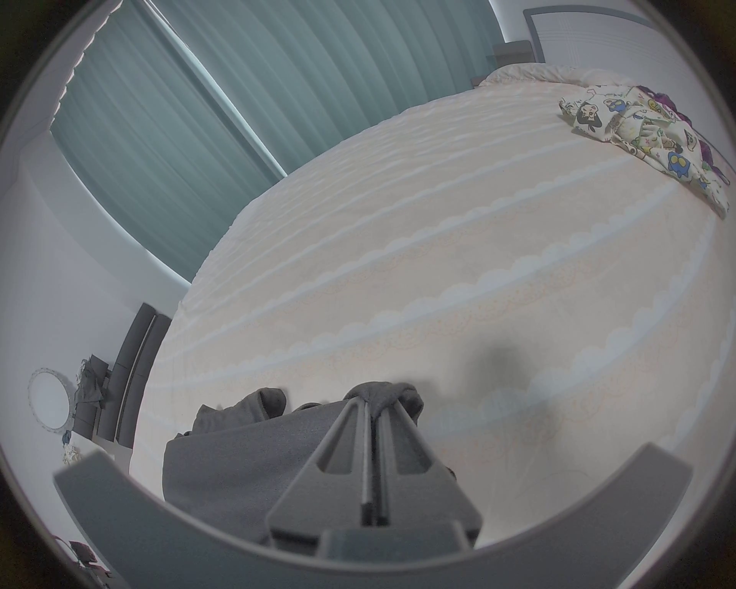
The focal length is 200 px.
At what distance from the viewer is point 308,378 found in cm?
14.9

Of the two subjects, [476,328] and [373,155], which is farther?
[373,155]

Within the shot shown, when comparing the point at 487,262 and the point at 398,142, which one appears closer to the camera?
the point at 487,262

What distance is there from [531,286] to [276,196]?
2.700 ft

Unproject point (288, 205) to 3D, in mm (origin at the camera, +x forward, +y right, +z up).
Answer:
(482, -210, 237)

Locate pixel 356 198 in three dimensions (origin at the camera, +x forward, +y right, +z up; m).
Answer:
(0.302, -0.018, 0.154)

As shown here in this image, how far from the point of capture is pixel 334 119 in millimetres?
961

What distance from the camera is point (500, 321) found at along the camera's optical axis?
0.357 ft

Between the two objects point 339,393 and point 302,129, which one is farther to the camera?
point 302,129

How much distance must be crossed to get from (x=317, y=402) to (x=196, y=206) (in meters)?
1.860

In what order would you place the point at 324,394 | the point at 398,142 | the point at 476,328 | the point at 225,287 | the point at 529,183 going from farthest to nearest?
the point at 398,142 → the point at 225,287 → the point at 529,183 → the point at 324,394 → the point at 476,328

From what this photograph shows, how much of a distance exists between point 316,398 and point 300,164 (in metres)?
1.440

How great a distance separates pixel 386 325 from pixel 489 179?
0.676 feet

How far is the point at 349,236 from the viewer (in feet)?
0.793

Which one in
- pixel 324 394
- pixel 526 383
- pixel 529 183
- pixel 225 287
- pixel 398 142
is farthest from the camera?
pixel 398 142

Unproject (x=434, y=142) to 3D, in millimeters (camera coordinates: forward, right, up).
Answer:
(320, 130, 298)

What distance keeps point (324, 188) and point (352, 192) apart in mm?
133

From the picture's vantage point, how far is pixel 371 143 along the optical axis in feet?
1.702

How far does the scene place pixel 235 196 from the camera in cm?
121.9

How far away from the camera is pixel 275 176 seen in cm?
117.0

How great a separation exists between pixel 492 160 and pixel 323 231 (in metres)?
0.258

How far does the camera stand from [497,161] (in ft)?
0.662

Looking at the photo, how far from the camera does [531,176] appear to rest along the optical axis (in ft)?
0.530
